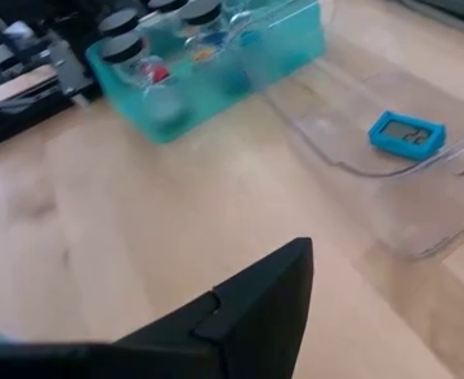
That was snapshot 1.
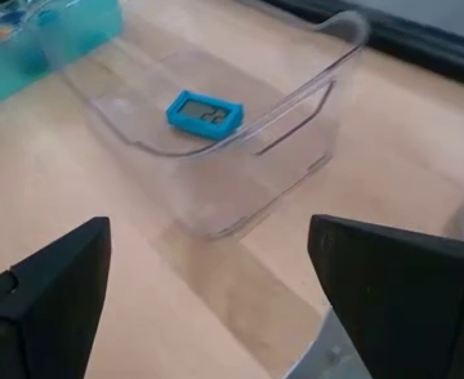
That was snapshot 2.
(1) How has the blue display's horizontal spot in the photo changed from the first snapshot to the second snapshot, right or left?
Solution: left
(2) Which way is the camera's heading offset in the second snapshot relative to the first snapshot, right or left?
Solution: right
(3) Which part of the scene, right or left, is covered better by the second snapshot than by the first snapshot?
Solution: right
